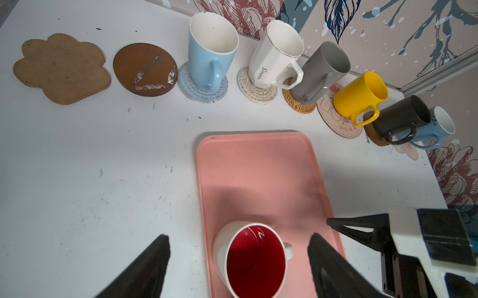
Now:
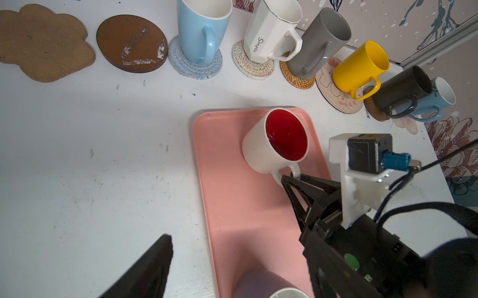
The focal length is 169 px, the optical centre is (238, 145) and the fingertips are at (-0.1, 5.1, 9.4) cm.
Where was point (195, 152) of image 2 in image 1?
[198, 173]
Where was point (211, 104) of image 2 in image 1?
[216, 127]
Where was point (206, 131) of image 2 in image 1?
[209, 153]
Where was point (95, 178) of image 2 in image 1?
[103, 197]
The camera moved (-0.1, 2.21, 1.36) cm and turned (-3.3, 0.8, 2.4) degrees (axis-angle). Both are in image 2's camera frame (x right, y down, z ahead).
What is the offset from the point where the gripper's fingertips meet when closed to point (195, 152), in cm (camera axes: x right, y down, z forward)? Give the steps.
Match in image 1: (198, 173)
Lens distortion: small, but non-square pixels can throw off triangulation
Depth ≈ 27.7 cm
Right of the camera ≈ -6.9 cm
Down from the camera ≈ 1.0 cm
Offset = (right, down, depth) − fingertips = (-6.9, 1.0, 27.7) − (-0.1, 5.1, 9.4) = (-6.8, -4.1, 18.3) cm
Between the fingers? no
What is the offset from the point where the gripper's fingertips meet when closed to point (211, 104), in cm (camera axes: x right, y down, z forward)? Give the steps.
Match in image 1: (216, 127)
Lens distortion: small, but non-square pixels can throw off triangulation
Depth ≈ 32.4 cm
Right of the camera ≈ -5.0 cm
Down from the camera ≈ -7.3 cm
Offset = (right, down, depth) − fingertips = (-5.0, -7.3, 32.4) − (-0.1, 5.1, 9.4) = (-4.9, -12.4, 23.0) cm
Between the fingers? no
